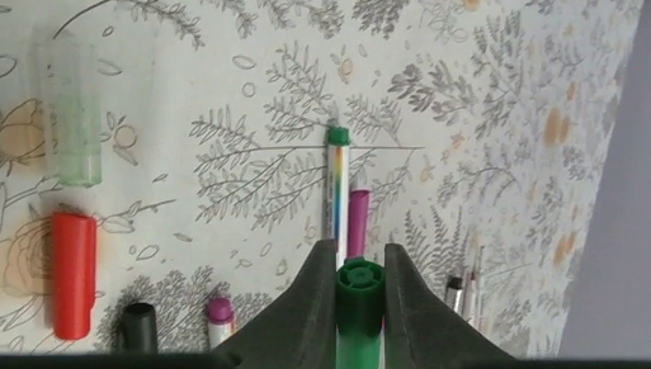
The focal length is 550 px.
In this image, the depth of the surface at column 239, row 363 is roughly 3 inches.
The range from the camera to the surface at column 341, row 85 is 10 inches.
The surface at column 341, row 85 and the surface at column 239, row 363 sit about 8 inches from each other.
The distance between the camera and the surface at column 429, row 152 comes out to 13 inches.
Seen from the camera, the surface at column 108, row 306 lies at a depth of 8 inches.
